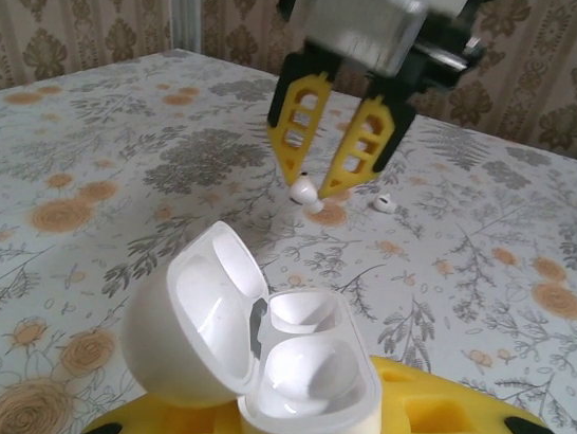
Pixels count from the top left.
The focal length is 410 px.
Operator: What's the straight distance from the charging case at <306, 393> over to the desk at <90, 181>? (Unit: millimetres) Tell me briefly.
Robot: Around 371mm, point to point.
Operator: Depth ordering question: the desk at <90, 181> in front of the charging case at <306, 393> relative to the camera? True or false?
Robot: false
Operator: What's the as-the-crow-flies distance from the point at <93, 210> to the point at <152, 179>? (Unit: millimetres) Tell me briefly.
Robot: Roughly 67mm.
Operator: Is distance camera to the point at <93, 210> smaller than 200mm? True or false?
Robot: false
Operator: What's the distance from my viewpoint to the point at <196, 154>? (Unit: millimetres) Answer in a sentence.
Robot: It's about 445mm away.
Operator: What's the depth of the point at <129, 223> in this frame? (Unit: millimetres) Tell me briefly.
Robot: Approximately 336mm.
